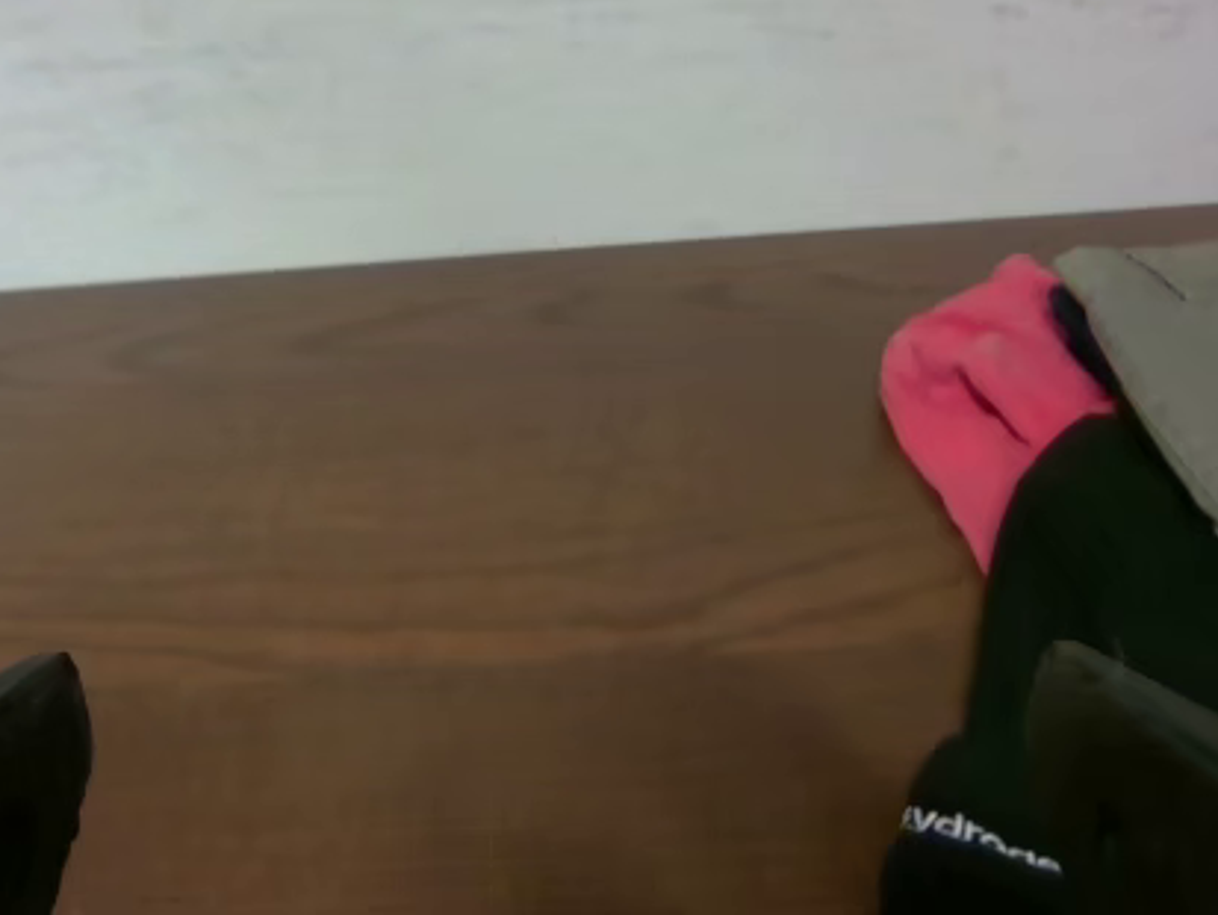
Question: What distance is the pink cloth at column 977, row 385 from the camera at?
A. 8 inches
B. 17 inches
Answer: B. 17 inches

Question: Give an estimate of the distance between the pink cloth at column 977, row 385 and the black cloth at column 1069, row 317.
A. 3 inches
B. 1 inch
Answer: A. 3 inches

